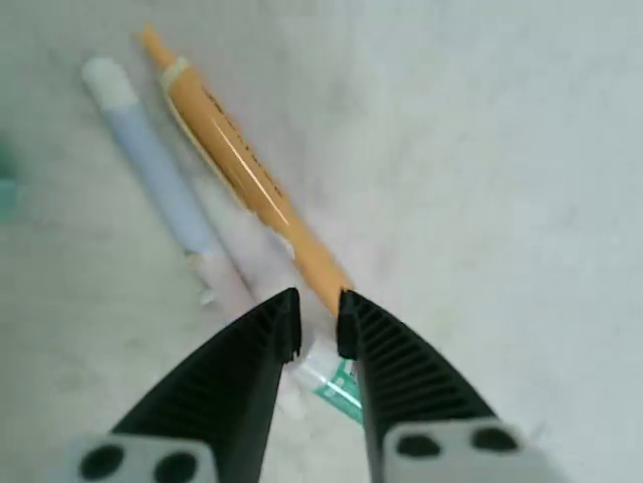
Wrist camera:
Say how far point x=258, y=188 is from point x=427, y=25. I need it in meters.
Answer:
approx. 0.074 meters
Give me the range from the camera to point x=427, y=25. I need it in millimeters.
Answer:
approx. 142 millimeters
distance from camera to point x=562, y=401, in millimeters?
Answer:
approx. 198 millimeters
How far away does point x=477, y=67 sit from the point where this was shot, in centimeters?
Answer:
approx. 14.6 centimeters
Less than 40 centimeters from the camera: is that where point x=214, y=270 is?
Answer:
yes
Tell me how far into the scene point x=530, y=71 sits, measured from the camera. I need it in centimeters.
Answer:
approx. 14.6 centimeters
